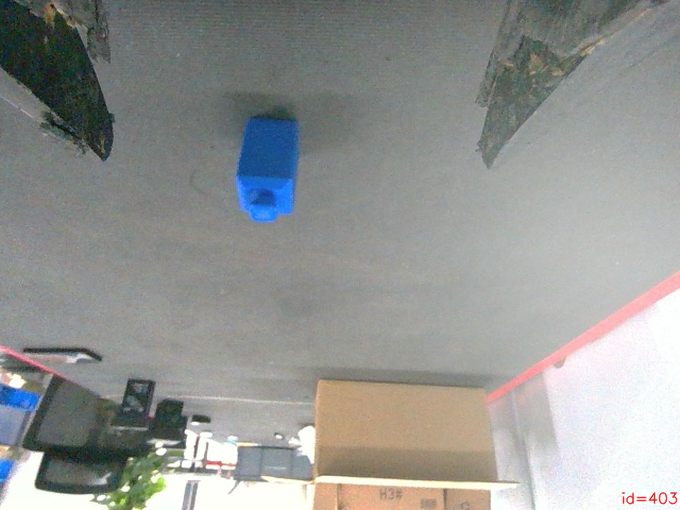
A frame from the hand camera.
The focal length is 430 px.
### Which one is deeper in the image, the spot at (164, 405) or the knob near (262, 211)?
spot at (164, 405)

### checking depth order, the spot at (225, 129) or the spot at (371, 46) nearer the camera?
spot at (371, 46)

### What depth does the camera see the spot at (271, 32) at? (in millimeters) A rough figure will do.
309

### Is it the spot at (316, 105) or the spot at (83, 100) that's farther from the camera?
spot at (316, 105)

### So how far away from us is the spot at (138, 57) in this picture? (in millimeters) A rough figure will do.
329

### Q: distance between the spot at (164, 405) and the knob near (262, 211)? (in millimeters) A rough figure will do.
1423

